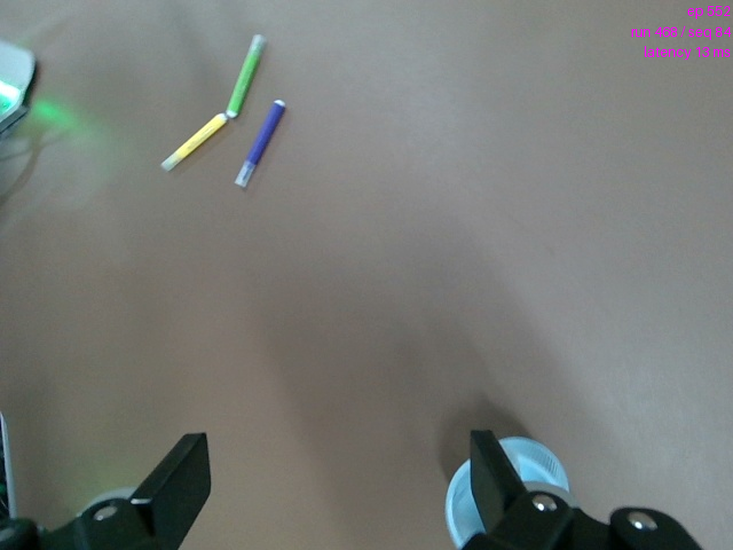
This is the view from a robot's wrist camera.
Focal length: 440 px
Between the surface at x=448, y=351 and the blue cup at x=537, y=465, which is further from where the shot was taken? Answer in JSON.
{"value": "surface at x=448, y=351"}
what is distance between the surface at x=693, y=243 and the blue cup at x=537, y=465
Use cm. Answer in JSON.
{"value_cm": 23.6}
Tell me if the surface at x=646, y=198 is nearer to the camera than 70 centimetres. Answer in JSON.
{"value": true}
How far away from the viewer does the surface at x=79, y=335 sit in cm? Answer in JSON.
{"value_cm": 71.4}
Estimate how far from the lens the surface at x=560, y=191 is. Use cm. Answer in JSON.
{"value_cm": 44.3}
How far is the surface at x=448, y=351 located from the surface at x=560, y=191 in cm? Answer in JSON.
{"value_cm": 19.6}
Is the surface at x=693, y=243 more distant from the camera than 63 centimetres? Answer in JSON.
{"value": false}
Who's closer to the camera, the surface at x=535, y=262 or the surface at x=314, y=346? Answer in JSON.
{"value": "surface at x=535, y=262"}
